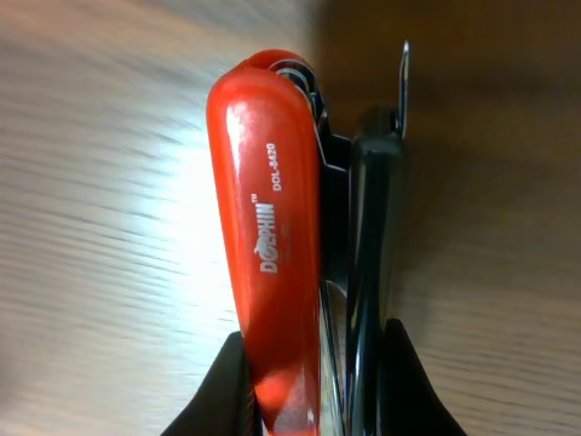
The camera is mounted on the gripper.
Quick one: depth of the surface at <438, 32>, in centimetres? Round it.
8
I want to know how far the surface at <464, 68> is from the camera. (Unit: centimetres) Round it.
8
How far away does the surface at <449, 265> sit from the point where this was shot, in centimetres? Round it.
10
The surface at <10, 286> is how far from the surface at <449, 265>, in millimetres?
143
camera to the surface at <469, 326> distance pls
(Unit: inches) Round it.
4
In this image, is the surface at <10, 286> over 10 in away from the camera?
no
